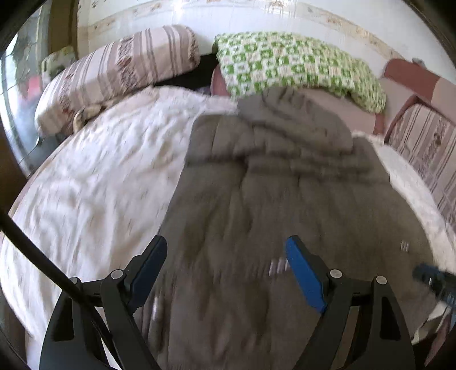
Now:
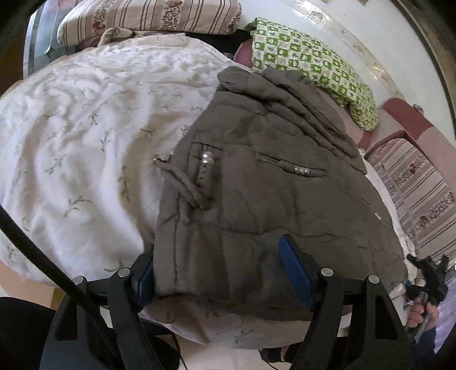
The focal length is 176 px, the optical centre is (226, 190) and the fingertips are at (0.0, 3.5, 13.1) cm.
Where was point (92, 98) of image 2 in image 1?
[71, 232]
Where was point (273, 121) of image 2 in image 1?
[248, 193]
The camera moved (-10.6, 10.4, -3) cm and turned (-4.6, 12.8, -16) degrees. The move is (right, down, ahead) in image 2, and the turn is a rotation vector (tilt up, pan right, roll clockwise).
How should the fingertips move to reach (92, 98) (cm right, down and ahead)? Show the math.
Same point in image 1: (71, 232)
Lens distortion: too large to triangulate
Depth ~ 16.3 cm
Right of the camera ~ -18.4 cm
Down from the camera ~ -12.6 cm
From the fingertips = (right, down, depth) - fingertips = (-18.4, -12.6, 16.3) - (0.0, 3.5, 13.1) = (-18.4, -16.1, 3.2) cm
Between the fingers? no
